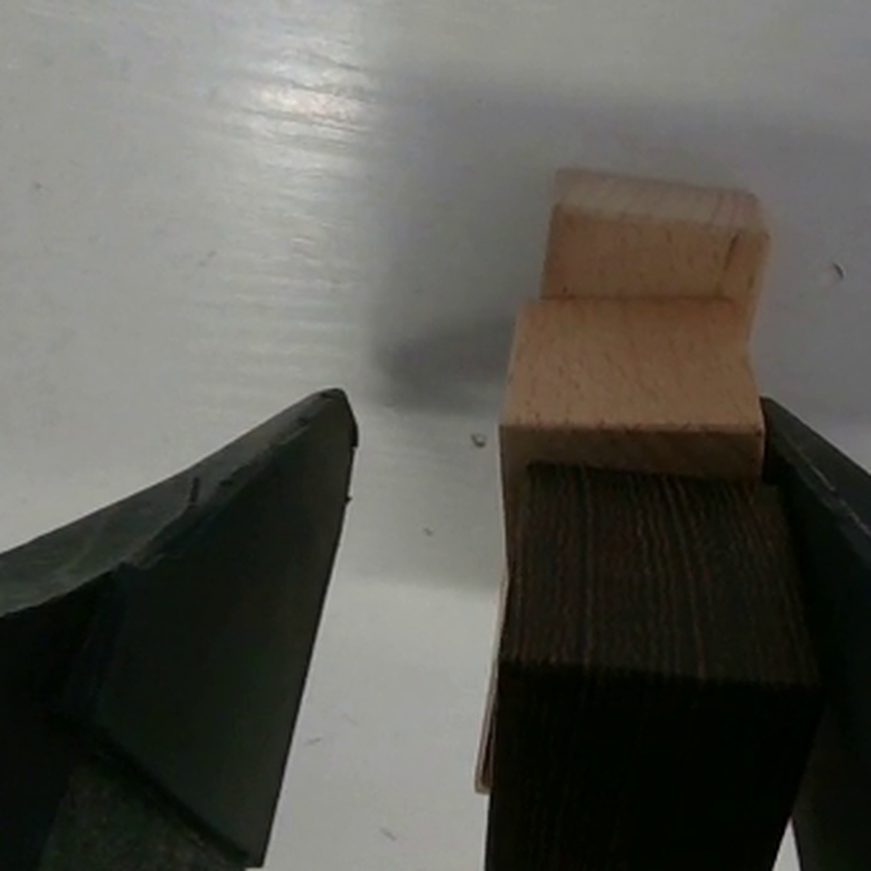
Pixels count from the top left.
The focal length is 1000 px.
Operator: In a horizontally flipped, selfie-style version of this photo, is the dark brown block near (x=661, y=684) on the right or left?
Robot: left
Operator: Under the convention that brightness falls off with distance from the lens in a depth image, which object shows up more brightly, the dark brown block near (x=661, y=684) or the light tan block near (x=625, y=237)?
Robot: the dark brown block
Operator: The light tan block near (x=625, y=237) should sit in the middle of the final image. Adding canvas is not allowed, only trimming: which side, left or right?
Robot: left
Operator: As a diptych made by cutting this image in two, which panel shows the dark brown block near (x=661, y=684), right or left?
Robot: right
